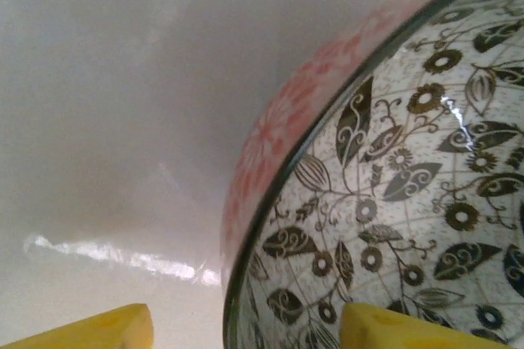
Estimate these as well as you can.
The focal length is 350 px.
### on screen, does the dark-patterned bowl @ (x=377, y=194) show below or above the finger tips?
Above

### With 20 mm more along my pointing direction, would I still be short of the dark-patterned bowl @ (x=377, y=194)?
Yep

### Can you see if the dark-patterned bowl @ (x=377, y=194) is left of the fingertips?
Nope

